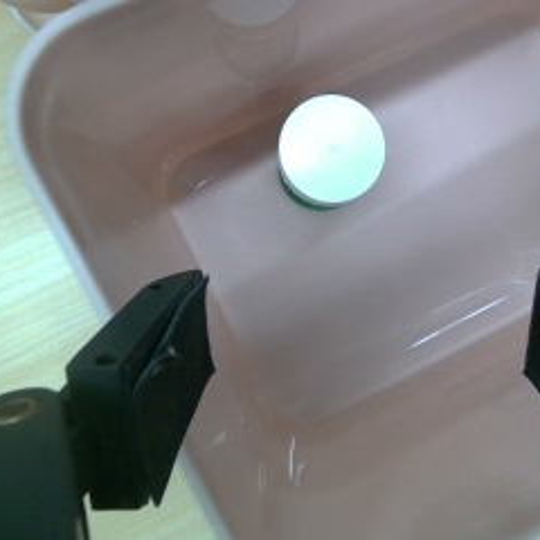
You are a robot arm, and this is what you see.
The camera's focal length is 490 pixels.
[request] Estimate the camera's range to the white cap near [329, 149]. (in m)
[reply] approximately 0.180 metres
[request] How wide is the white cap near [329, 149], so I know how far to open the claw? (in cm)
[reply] approximately 4.0 centimetres
